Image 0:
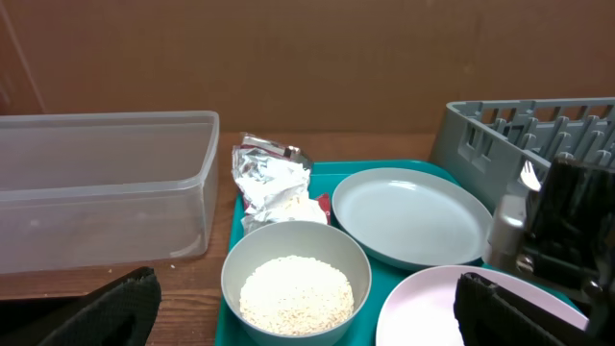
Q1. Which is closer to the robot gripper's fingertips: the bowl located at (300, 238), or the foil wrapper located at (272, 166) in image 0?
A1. the bowl

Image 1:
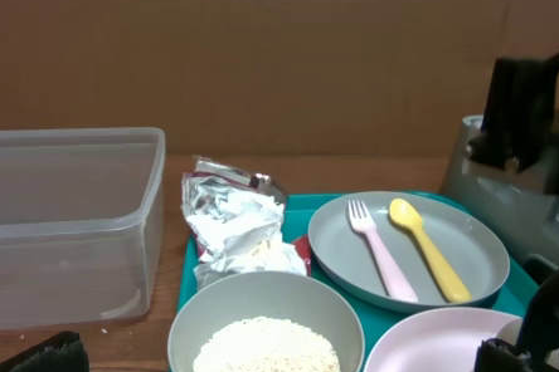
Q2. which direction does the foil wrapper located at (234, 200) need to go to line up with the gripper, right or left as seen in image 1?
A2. right

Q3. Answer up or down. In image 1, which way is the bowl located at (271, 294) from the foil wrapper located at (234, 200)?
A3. down

